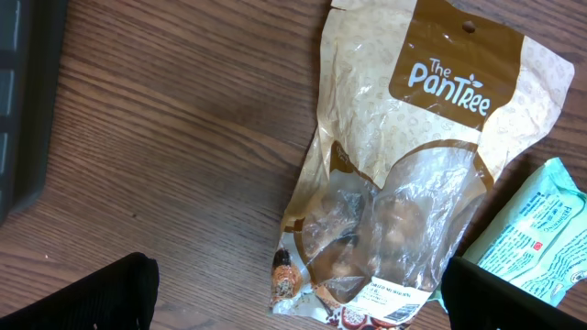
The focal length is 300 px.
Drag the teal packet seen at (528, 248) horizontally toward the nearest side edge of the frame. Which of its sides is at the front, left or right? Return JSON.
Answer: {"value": "right"}
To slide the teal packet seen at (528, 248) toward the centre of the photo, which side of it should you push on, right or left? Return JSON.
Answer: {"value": "right"}
